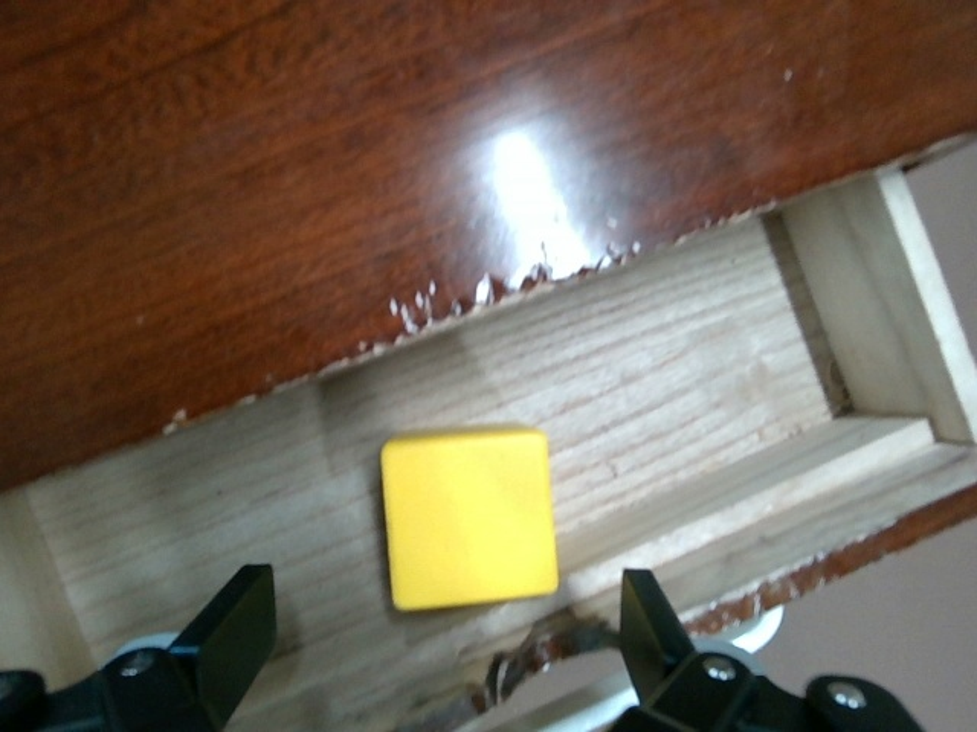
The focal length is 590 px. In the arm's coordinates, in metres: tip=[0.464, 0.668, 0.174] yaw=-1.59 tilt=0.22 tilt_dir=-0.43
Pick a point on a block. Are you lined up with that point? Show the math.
Block: pixel (466, 516)
Where the gripper would land: (452, 573)
Gap right in the picture ≈ 0.005 m
Gap up in the picture ≈ 0.017 m
Picture right, in the arm's axes = (cos(yaw), sin(yaw)) = (cos(-1.59), sin(-1.59)) = (-0.019, -1.000)
Picture up, in the arm's axes = (-sin(yaw), cos(yaw)) = (1.000, -0.019)
Move = gap right * picture right + gap up * picture up = 0.005 * (-0.019, -1.000) + 0.017 * (1.000, -0.019) = (0.017, -0.005) m
Target = tip + move = (0.464, 0.668) + (0.017, -0.005) = (0.481, 0.663) m
Length of the move = sqrt(0.017^2 + (-0.005)^2) = 0.018 m
Lined up (within 0.02 m)? 0.018 < 0.02, so yes
